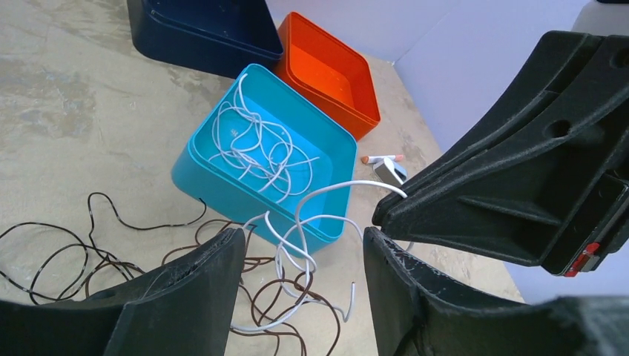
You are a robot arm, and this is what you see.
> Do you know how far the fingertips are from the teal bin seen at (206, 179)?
0.184 meters.
